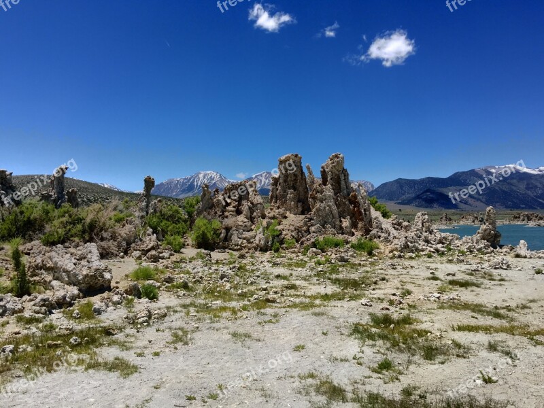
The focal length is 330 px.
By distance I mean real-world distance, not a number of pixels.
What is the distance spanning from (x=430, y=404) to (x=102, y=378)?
633 cm

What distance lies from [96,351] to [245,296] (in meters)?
6.98

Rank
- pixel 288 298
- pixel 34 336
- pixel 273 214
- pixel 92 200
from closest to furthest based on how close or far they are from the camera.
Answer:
1. pixel 34 336
2. pixel 288 298
3. pixel 273 214
4. pixel 92 200

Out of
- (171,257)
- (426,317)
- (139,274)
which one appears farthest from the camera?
(171,257)

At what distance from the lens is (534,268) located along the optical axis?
842 inches

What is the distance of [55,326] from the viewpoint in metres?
9.84

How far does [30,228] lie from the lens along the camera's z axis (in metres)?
22.1

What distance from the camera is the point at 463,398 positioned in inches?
235

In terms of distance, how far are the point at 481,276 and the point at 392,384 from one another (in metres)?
15.8

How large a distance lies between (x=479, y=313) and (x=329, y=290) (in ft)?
20.2

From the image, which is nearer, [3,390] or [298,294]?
[3,390]

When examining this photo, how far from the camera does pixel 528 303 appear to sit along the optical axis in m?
13.5

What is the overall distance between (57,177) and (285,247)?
21629 millimetres

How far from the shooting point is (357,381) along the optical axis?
22.8ft

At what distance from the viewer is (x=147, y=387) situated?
6590mm

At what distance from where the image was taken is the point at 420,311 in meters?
12.1

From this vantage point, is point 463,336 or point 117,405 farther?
point 463,336

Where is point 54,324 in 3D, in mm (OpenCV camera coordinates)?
(-6540, 3633, 10055)

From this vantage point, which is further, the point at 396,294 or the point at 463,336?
the point at 396,294

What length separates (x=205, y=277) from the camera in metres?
18.1

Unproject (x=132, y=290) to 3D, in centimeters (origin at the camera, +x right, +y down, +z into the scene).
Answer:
(-572, 357, 1375)

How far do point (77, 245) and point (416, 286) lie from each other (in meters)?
20.0

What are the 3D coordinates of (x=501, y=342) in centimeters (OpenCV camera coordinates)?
(597, 360, 869)
